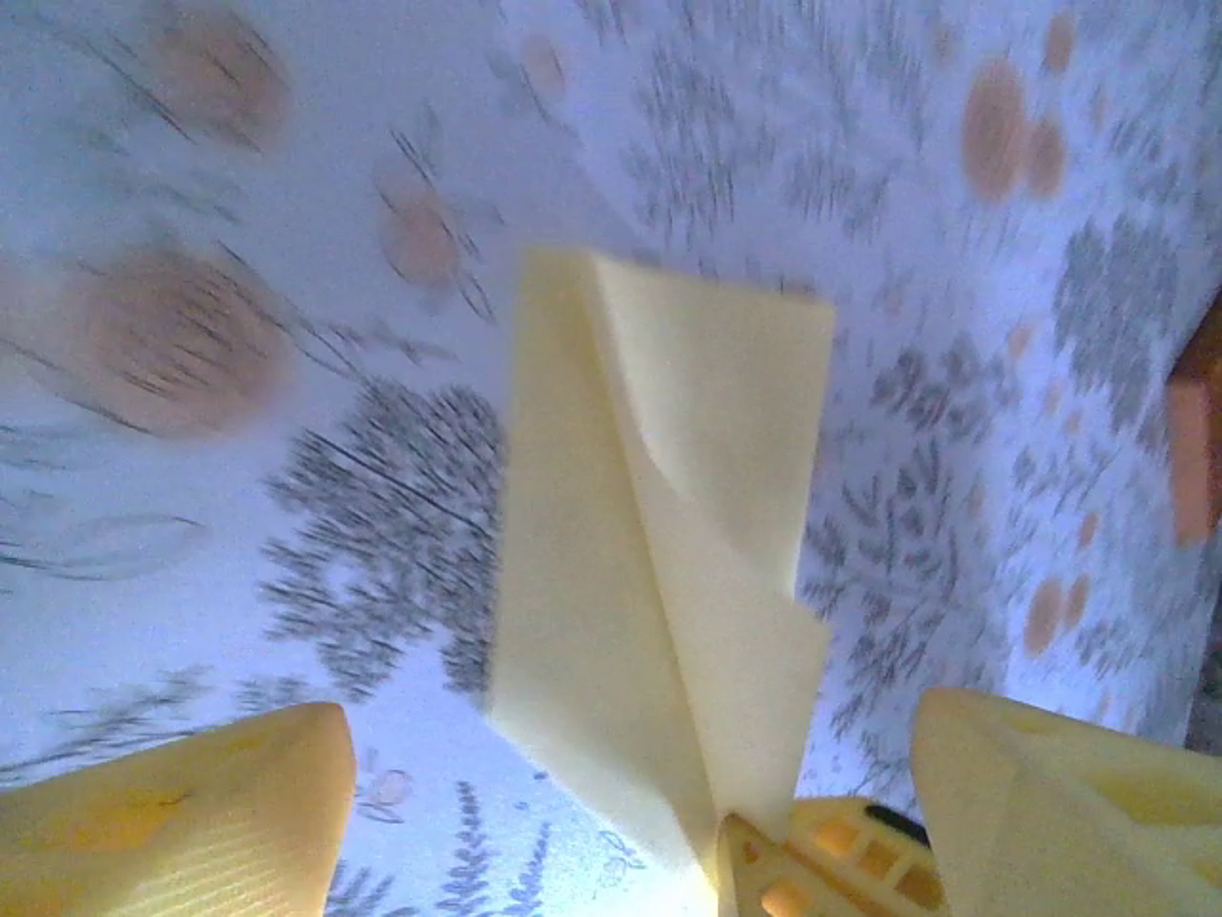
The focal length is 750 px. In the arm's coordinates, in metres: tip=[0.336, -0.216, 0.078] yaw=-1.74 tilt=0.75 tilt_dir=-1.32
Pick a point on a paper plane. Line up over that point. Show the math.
Paper plane: at (650, 575)
Spot straight below the gripper: (414, 601)
Offset right in the picture ≈ 0.060 m
Offset up in the picture ≈ -0.008 m, after correcting for the viewing angle (in raw pixels, the point is above the landing spot)
Picture right, in the arm's axes = (cos(yaw), sin(yaw)) = (cos(-1.74), sin(-1.74)) = (-0.168, -0.986)
Picture up, in the arm's axes = (-sin(yaw), cos(yaw)) = (0.986, -0.168)
Move = offset right × picture right + offset up × picture up = 0.060 × (-0.168, -0.986) + (-0.008) × (0.986, -0.168) = (-0.018, -0.058) m
New position = tip + move = (0.336, -0.216) + (-0.018, -0.058) = (0.318, -0.274) m
Distance to move = √((-0.018)² + (-0.058)²) = 0.061 m
Lined up before moving (within 0.02 m)? 0.061 ≥ 0.02, so no
